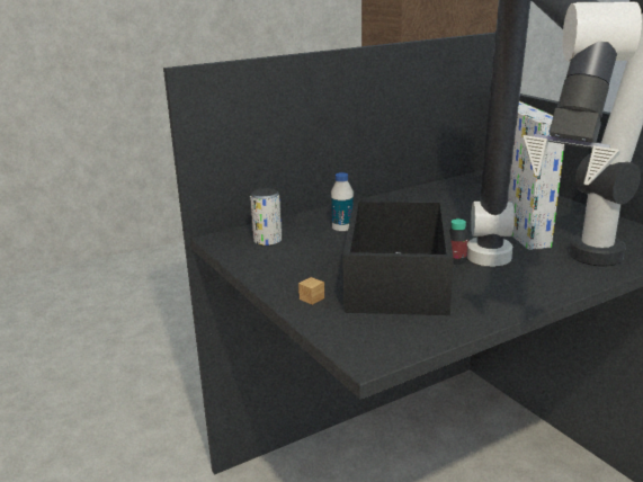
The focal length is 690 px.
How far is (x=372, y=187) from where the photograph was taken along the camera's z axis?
6.264 ft

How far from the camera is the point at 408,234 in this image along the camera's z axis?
1542 millimetres

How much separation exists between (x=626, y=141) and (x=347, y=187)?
620 mm

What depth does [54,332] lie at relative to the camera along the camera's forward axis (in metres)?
2.722

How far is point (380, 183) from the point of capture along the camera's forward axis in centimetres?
191.9

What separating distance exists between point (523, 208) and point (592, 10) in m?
0.712

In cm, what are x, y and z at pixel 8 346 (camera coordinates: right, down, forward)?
(-118.9, 40.1, 263.8)

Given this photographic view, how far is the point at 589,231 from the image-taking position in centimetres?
147.2

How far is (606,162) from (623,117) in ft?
1.887

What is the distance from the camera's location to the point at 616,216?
4.757 feet

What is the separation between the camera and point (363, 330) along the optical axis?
1246 millimetres

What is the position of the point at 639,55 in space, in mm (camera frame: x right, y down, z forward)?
(625, -364, 1359)

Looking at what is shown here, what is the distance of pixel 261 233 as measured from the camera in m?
1.600

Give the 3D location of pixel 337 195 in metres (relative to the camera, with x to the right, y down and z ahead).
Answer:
(0.038, -0.109, 1.657)

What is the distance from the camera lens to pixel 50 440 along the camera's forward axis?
2.113 meters

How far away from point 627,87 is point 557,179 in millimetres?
233

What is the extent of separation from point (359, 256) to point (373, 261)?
0.027 metres
